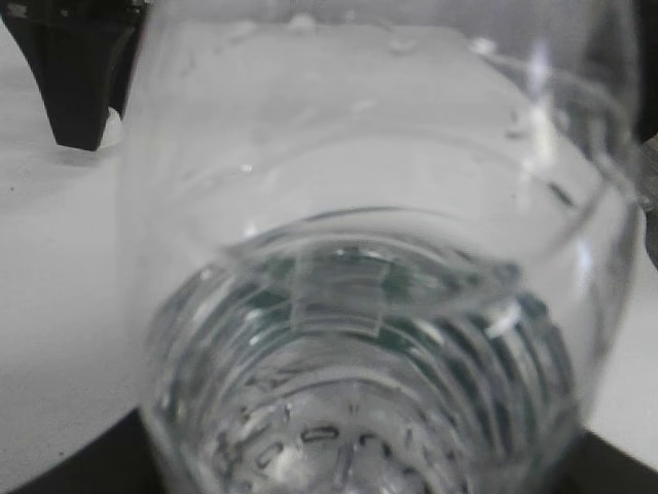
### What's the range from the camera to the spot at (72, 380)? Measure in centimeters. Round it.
17

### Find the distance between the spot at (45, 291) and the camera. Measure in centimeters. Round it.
20

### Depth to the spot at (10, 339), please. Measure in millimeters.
184

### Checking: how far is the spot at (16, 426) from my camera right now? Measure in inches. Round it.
6

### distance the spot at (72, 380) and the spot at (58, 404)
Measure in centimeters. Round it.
1

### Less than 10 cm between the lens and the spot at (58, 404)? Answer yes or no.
no

